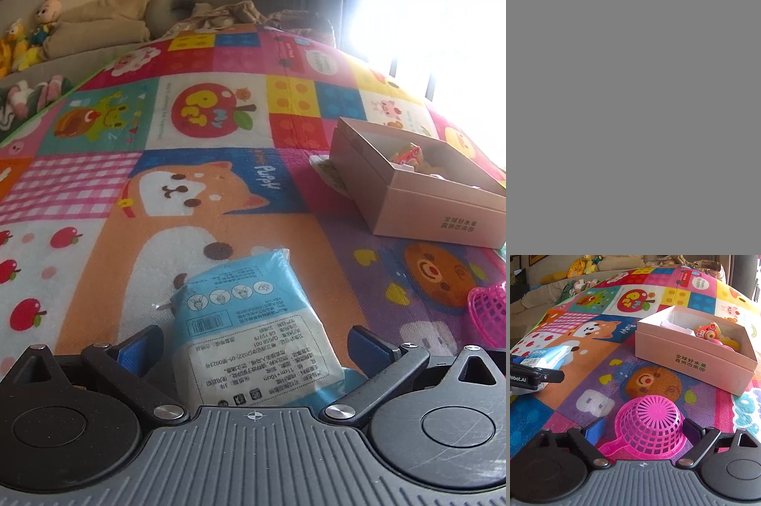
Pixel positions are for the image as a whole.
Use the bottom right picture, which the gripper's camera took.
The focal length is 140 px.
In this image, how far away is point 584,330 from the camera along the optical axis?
37.7 centimetres

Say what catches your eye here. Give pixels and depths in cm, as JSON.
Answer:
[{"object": "open pink cardboard box", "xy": [695, 363], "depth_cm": 20.2}, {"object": "cartoon-printed play mat", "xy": [680, 293], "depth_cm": 45.4}, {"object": "upturned pink plastic basket", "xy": [651, 426], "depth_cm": 11.3}]

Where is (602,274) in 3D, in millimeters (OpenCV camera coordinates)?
(-330, -1000, 1065)

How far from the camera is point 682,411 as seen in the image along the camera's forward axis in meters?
0.176

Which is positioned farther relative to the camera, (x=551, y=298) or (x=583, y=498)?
(x=551, y=298)

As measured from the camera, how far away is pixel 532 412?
6.61 inches

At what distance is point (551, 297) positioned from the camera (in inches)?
53.59

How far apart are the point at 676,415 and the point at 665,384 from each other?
0.096 m

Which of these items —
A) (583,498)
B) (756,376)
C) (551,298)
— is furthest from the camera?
(551,298)

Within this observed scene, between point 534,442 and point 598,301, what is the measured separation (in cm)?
62.3

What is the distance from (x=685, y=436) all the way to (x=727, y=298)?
559 millimetres

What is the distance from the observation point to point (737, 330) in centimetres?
27.4

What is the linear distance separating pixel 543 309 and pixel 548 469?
1699 millimetres

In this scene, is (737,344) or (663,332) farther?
(737,344)

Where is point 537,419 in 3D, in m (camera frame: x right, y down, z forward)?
(-0.137, 0.052, 0.161)

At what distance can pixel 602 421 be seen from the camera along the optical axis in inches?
4.88

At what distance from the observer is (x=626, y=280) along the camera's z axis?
544 millimetres

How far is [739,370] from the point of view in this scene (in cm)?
16.6
